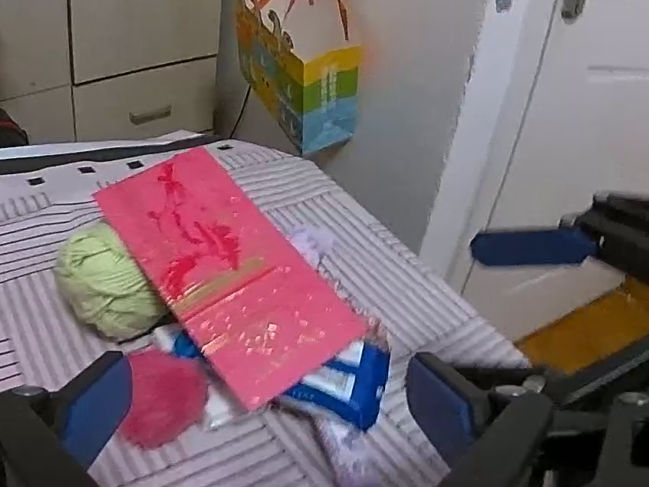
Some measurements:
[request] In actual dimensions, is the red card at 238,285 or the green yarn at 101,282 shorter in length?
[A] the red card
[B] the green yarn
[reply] B
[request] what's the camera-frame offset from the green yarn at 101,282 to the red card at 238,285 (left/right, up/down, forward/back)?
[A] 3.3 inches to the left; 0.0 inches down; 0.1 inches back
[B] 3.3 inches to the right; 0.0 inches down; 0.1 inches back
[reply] B
